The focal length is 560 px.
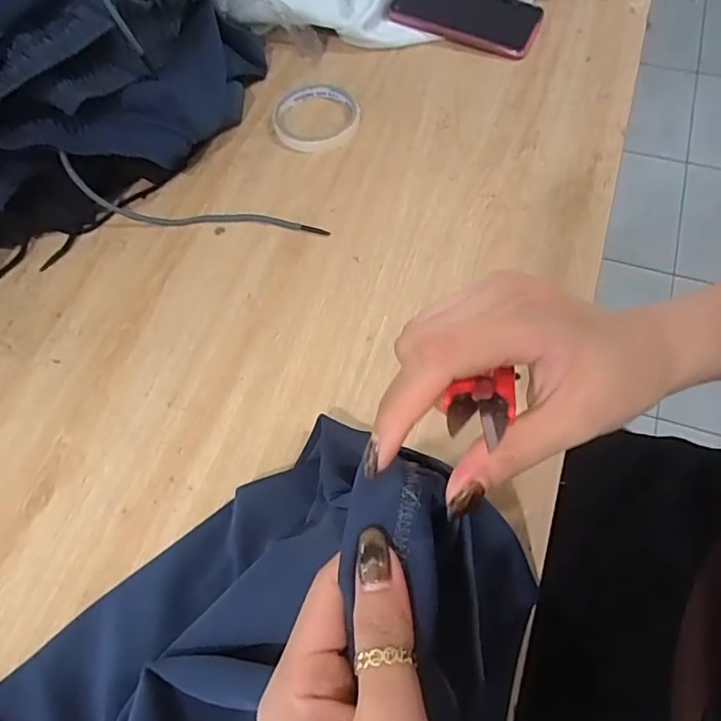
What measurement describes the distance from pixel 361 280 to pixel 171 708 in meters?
0.330

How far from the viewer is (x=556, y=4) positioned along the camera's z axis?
0.623 m

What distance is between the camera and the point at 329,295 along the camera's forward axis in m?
0.481

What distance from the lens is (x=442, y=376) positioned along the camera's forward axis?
187 millimetres

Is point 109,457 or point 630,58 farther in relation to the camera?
point 630,58

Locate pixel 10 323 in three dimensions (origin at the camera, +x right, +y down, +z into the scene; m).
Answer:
(-0.304, -0.033, 0.491)

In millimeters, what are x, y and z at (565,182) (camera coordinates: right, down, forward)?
(193, -167, 522)

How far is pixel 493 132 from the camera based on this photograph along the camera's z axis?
1.827ft

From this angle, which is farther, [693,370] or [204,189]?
[204,189]

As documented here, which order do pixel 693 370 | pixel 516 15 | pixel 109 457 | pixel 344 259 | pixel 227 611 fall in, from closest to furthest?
pixel 693 370 < pixel 227 611 < pixel 109 457 < pixel 344 259 < pixel 516 15

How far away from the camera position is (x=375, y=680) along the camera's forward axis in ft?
0.554

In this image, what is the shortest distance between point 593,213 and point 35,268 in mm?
514

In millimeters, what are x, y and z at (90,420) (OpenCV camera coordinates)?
(-211, 46, 443)

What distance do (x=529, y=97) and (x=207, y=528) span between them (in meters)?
0.515

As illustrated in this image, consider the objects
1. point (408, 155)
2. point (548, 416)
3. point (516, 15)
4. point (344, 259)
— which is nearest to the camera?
point (548, 416)

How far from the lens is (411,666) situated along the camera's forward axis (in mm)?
172

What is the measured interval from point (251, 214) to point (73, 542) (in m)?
0.306

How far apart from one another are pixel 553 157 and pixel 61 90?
436 mm

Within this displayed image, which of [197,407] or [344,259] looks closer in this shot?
[197,407]

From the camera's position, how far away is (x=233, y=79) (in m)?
0.584

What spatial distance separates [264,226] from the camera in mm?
519

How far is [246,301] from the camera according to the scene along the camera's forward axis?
48.4cm

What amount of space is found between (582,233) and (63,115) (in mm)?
453
